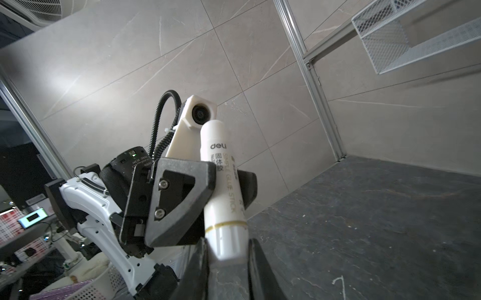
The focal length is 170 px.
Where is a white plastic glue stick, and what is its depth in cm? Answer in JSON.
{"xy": [224, 219], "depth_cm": 8.7}
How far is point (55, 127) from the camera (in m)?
0.638
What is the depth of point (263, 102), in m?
0.727
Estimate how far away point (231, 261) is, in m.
0.077
